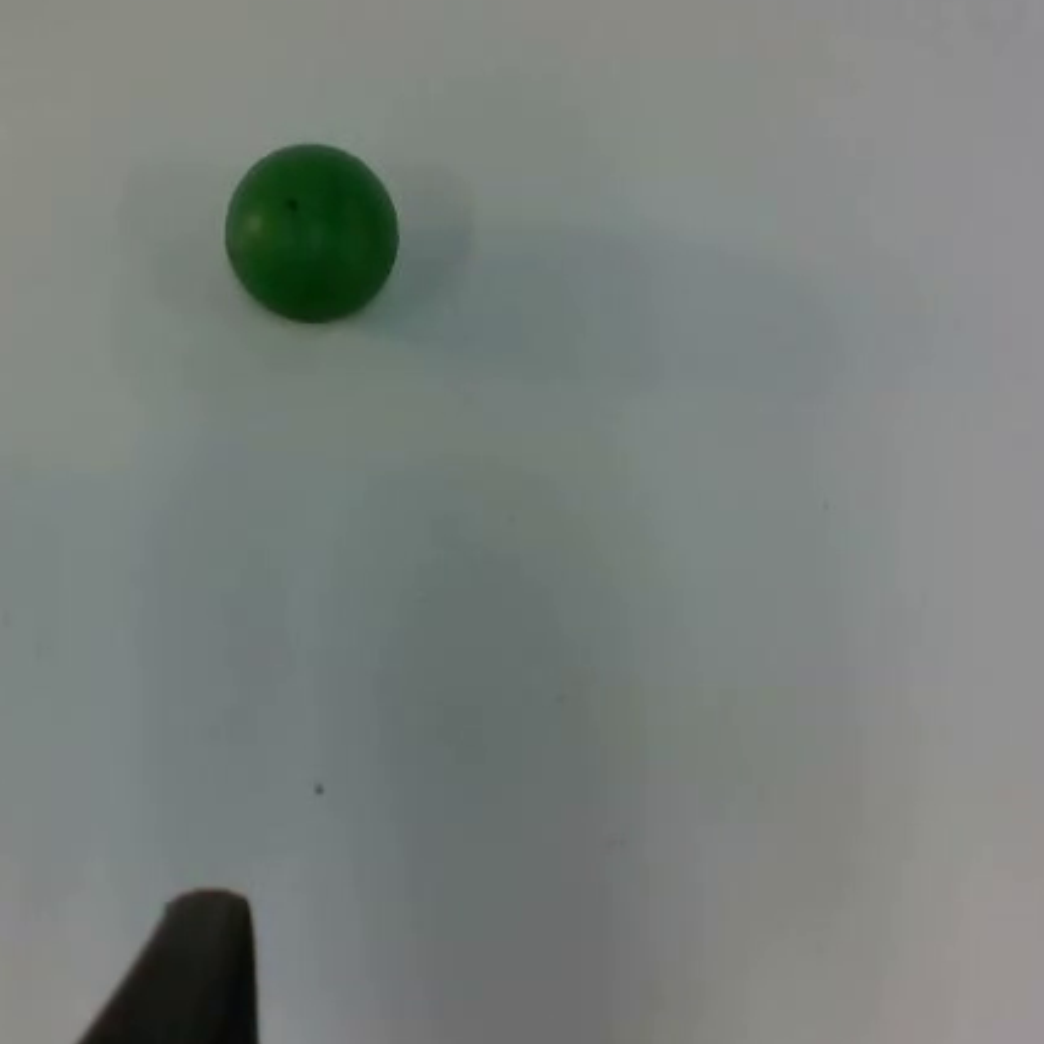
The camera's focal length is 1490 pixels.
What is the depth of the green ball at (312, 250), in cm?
36.2
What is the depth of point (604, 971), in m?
0.35
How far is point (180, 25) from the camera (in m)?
0.42
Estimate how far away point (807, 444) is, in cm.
38.9
